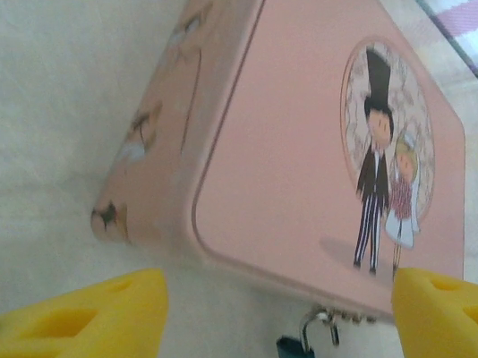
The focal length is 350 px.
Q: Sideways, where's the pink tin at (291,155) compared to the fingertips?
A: 5 mm to the right
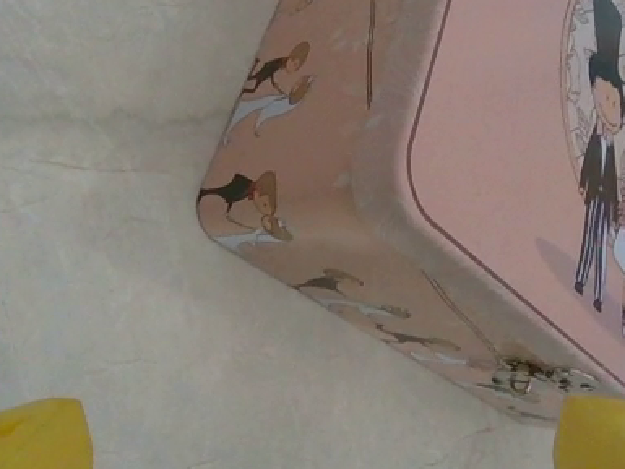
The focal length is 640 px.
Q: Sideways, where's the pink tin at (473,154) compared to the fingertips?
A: 40 mm to the right
